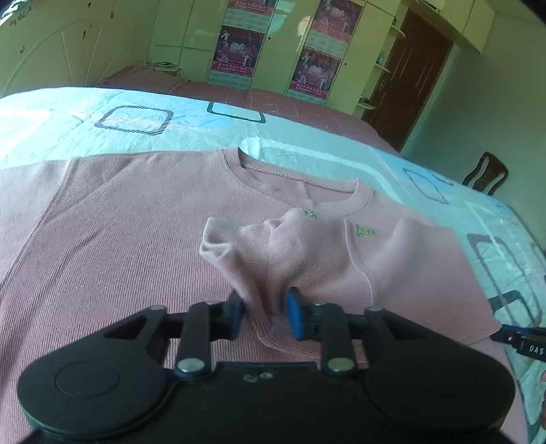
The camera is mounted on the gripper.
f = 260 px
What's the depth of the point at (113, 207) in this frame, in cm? Roughly 17.9 centimeters from the viewpoint.
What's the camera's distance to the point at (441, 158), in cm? I'd estimate 253.7 centimeters.
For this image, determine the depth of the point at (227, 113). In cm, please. 40.9 centimeters.
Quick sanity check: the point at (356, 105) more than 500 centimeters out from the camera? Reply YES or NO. NO
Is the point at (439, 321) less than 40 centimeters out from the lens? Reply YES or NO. YES
